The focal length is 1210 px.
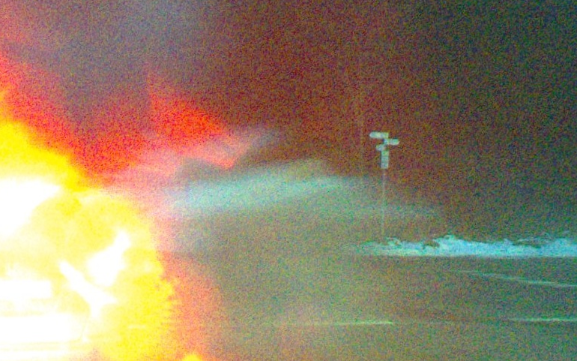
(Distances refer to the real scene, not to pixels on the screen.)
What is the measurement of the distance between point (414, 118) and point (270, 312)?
2859 centimetres

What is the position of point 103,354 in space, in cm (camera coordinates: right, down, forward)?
(-120, 107, 773)

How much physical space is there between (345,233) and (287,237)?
5.07 ft

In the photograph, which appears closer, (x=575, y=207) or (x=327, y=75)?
(x=575, y=207)

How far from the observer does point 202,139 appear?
148 feet

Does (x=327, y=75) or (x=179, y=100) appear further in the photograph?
(x=179, y=100)

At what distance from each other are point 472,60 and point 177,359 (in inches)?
1274

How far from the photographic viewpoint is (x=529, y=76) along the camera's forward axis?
146ft

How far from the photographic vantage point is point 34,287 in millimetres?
7612

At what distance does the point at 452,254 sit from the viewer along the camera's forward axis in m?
27.6

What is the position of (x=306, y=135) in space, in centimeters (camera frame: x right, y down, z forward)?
(68, -167, 4772)

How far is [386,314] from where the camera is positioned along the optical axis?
47.3ft

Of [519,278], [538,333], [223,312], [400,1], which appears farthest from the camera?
[400,1]

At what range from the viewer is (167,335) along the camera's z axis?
12382mm

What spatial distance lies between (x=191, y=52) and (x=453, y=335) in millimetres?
35537

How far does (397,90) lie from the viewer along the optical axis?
44.6 meters

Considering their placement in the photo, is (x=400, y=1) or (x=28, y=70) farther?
(x=400, y=1)

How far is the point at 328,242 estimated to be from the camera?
3273cm

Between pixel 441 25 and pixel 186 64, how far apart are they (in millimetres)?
10282

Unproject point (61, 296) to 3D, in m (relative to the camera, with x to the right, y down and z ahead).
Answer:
(-1.45, 0.71, 7.65)

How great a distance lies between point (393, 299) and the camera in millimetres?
16883

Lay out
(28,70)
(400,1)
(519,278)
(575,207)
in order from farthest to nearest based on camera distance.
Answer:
(400,1) > (575,207) > (519,278) > (28,70)

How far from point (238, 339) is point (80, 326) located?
4452 millimetres
